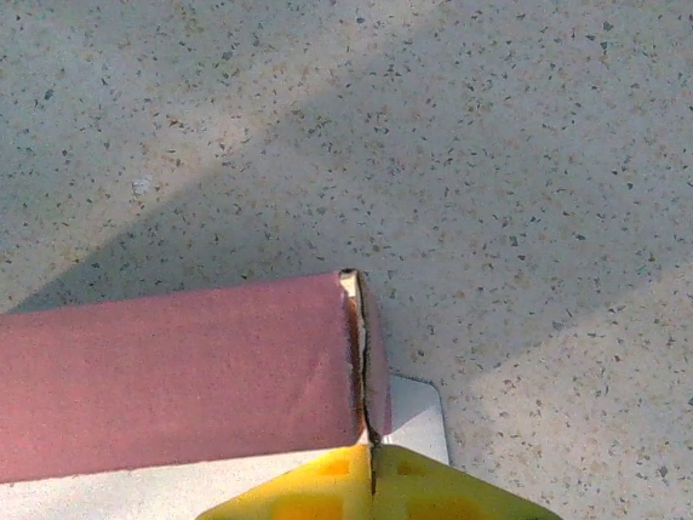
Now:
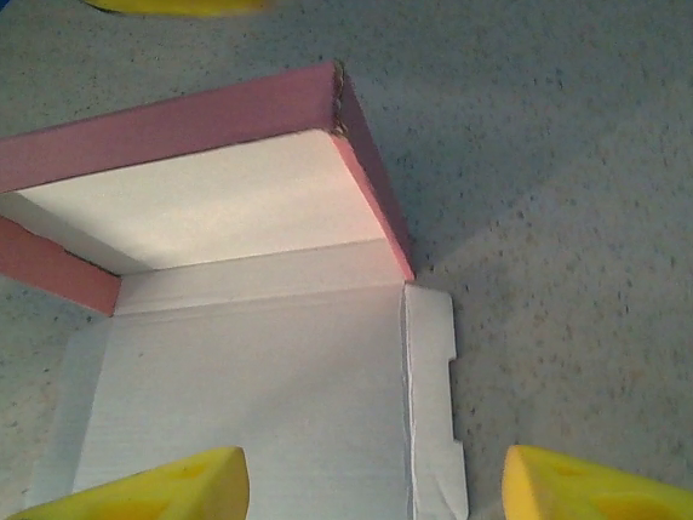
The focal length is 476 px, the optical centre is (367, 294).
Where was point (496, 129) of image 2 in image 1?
[507, 99]
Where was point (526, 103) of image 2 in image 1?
[554, 68]
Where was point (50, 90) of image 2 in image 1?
out of view
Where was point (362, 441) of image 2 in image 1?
hidden
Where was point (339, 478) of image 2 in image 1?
out of view
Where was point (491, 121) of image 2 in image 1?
[503, 85]
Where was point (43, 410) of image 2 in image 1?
out of view
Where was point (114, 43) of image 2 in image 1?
out of view
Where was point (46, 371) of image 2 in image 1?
out of view
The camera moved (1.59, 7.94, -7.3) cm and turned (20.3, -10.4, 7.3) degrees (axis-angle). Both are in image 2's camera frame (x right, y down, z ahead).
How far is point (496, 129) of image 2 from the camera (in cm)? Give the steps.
Match in image 1: (507, 99)
Lens distortion: small
Without the rotation = (507, 99) rotated by (-20.3, 10.4, -7.3) degrees = (576, 250)
Disparity in y = 250 - 129 = 121 px
Pixels from centre = 250 - 294 = -44 px
Depth = (focal length * move down - pixels from centre * move ahead) / disparity = (476 * 7.94 - (-44) * (-7.3)) / 121 = (3779.44 - 321.2) / 121 = 3458.24 / 121 = 28.6 cm
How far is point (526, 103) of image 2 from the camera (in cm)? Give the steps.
Match in image 1: (554, 68)
Lens distortion: small
Without the rotation = (554, 68) rotated by (-20.3, 10.4, -7.3) degrees = (616, 215)
Disparity in y = 215 - 103 = 112 px
Pixels from centre = 215 - 294 = -79 px
Depth = (focal length * move down - pixels from centre * move ahead) / disparity = (476 * 7.94 - (-79) * (-7.3)) / 112 = (3779.44 - 576.7) / 112 = 3202.74 / 112 = 28.6 cm
